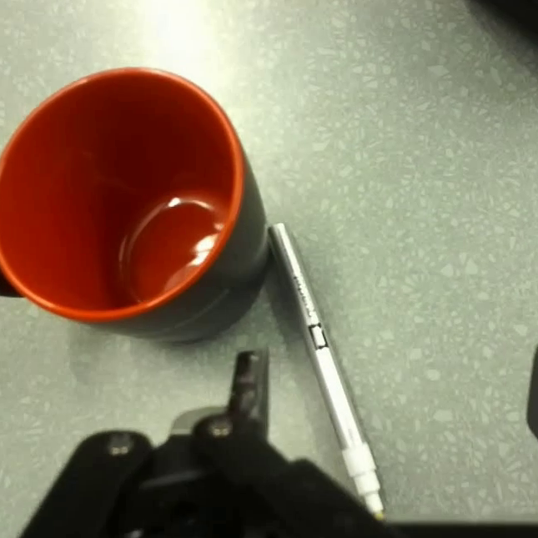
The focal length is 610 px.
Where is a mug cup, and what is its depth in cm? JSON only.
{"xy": [120, 166], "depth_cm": 24.5}
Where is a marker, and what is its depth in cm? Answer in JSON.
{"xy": [334, 383], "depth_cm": 24.5}
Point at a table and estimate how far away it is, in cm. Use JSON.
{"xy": [455, 250], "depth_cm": 25.7}
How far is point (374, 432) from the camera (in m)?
0.24
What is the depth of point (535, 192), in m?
0.26
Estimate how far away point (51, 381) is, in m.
0.28
